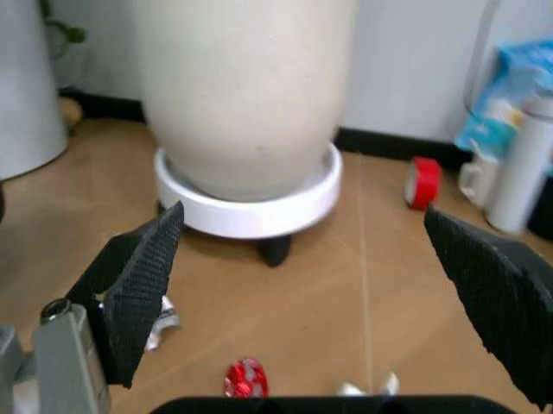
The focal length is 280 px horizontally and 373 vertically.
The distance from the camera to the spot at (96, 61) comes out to 103.8 cm.
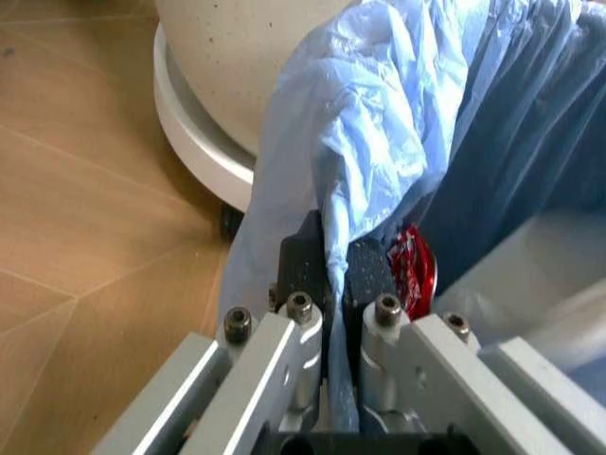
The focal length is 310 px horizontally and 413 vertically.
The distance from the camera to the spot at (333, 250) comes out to 10.2 cm.
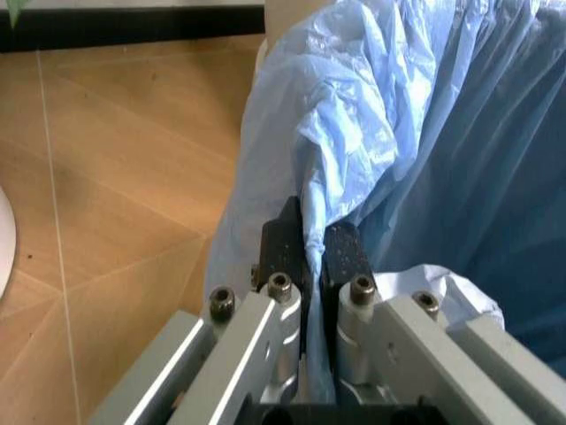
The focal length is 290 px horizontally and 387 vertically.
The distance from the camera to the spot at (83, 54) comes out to 61.7 cm.
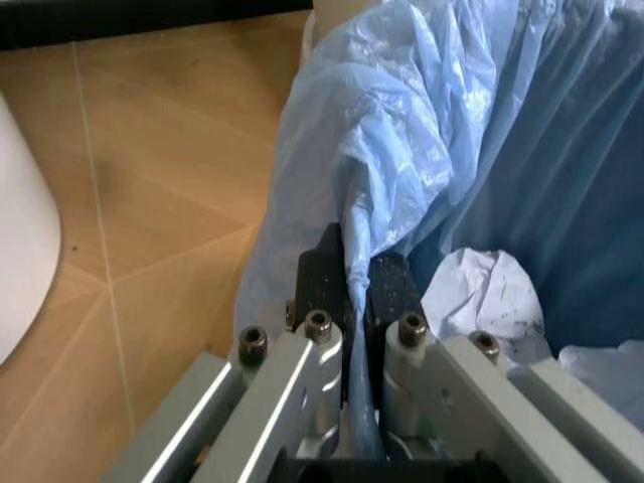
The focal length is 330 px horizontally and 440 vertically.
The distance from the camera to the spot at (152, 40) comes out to 68.1 cm.
